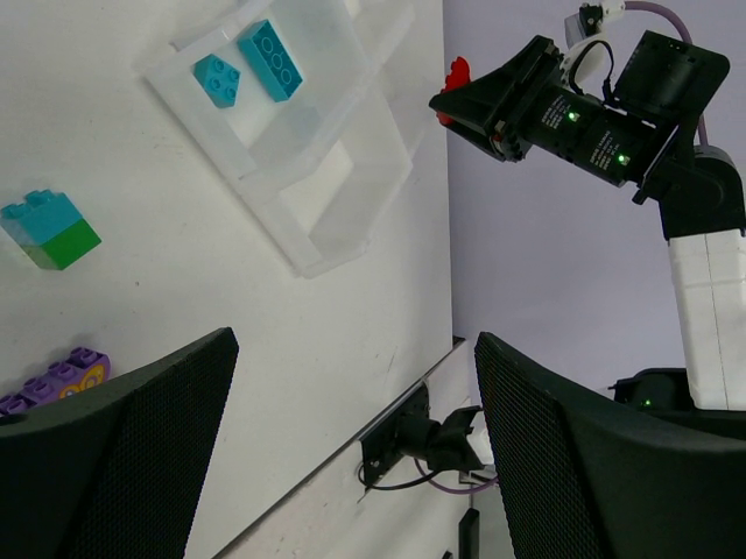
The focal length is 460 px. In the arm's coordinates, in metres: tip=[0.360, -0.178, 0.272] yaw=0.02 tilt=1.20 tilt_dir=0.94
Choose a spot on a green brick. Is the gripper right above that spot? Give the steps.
Green brick: at (68, 247)
Spot straight below the gripper: (24, 295)
Offset right in the picture ≈ 0.013 m
Offset up in the picture ≈ 0.032 m
Picture right, in the arm's axes = (cos(yaw), sin(yaw)) = (cos(0.02), sin(0.02)) = (1.000, 0.020)
Picture up, in the arm's axes = (-sin(yaw), cos(yaw)) = (-0.020, 1.000)
Move = offset right × picture right + offset up × picture up = 0.013 × (1.000, 0.020) + 0.032 × (-0.020, 1.000) = (0.012, 0.032) m
Target = tip + move = (0.360, -0.178) + (0.012, 0.032) = (0.372, -0.146) m
Length of the move = √(0.012² + 0.032²) = 0.034 m
Lined up (within 0.02 m)? 0.034 ≥ 0.02, so no
